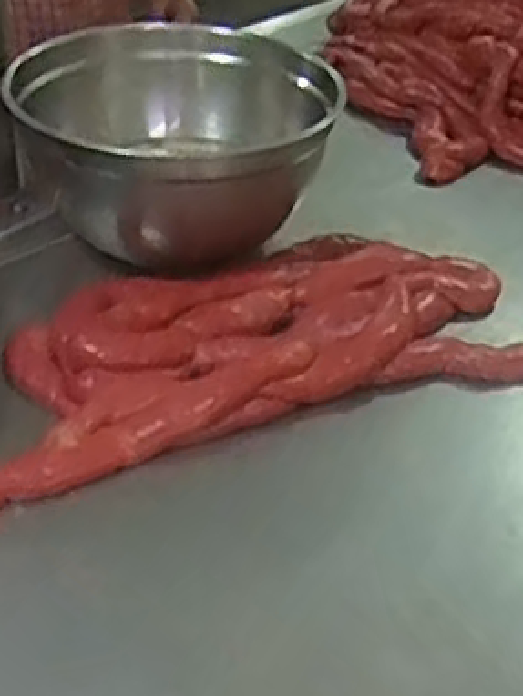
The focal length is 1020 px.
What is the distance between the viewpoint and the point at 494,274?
94.4 cm

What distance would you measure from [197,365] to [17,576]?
24.7cm

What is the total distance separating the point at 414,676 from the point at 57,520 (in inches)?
10.64

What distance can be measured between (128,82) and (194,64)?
6.8 cm

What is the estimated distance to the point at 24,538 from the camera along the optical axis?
70.4cm

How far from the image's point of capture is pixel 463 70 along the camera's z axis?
4.133 feet

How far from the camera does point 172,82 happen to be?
3.372 ft

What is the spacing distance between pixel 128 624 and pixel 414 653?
0.178m

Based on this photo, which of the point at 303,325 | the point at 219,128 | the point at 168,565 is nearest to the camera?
the point at 168,565

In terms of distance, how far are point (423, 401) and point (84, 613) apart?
1.057ft

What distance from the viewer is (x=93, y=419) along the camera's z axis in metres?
0.772

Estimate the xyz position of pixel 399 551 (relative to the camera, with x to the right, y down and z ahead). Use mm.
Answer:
(93, 137, 680)

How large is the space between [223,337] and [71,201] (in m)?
0.192

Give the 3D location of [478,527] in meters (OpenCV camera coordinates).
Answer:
(0.152, 0.126, 0.705)

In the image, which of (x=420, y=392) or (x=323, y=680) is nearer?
(x=323, y=680)

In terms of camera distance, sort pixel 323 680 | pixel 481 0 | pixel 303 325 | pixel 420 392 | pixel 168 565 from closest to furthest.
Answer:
pixel 323 680 → pixel 168 565 → pixel 420 392 → pixel 303 325 → pixel 481 0

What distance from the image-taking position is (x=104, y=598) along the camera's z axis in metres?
0.647

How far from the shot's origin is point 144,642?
0.618 meters

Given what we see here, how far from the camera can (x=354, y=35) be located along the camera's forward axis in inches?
55.53

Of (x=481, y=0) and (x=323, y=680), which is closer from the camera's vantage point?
(x=323, y=680)

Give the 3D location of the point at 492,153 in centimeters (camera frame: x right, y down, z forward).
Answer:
(27.4, -22.8, 121.2)

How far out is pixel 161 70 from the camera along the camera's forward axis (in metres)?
1.019

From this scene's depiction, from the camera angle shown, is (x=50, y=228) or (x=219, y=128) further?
(x=219, y=128)
